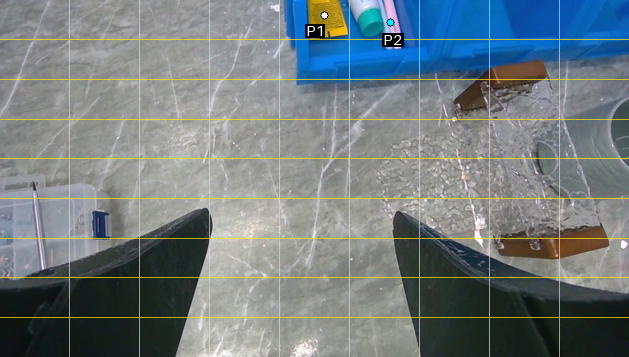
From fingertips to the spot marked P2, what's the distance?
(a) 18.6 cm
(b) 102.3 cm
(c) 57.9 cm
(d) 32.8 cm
(d) 32.8 cm
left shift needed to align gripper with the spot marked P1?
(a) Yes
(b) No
(b) No
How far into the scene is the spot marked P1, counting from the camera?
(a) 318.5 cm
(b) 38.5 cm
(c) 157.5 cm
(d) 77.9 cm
(b) 38.5 cm
